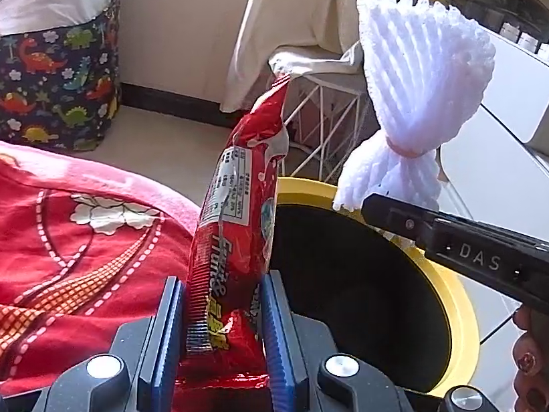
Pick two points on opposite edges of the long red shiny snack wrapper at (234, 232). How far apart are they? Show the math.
Real size ≈ 2.4 cm
Opposite edges: (195, 229), (273, 236)
Size in pixels = sqrt((273 - 195)^2 + (236 - 229)^2) = 78 px
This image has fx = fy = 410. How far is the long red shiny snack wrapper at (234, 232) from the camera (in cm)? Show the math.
Distance from the camera = focal length * real size / size in pixels = 410 * 2.4 / 78 = 12.6 cm
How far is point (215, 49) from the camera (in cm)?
146.0
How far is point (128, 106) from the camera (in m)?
1.595
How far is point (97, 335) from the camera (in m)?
0.252
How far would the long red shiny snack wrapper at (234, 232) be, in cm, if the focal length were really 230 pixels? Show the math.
Distance from the camera = focal length * real size / size in pixels = 230 * 2.4 / 78 = 7.1 cm
